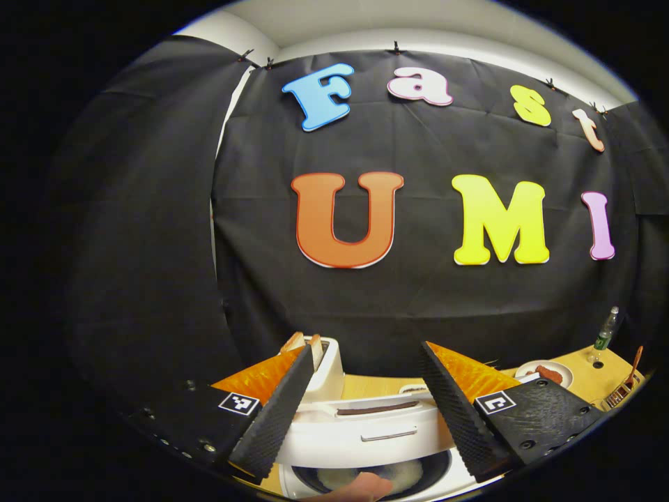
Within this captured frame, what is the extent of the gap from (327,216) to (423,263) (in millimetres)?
290

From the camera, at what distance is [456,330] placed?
1.720 ft

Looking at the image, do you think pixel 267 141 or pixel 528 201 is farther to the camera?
pixel 267 141

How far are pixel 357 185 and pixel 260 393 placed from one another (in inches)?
22.54

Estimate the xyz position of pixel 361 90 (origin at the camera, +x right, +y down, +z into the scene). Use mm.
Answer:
(56, -597, 544)

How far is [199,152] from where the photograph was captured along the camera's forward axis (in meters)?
0.515

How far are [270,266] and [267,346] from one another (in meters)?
0.299

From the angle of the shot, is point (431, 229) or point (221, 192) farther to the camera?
point (221, 192)

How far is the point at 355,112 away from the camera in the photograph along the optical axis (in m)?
0.558

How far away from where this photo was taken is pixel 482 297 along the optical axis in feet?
1.667

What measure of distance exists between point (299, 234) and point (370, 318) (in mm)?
321

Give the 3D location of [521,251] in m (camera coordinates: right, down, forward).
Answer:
(0.530, -0.001, 0.472)

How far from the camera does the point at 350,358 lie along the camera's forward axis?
1.913 feet

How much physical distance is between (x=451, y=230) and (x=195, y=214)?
0.714m

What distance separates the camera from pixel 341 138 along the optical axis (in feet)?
1.885

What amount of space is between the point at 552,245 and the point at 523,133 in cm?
44.3

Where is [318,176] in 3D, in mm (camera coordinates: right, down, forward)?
(-50, -234, 591)

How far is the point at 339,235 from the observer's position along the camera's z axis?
0.587 meters

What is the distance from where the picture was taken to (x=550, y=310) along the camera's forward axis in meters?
0.425

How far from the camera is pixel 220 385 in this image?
83 mm
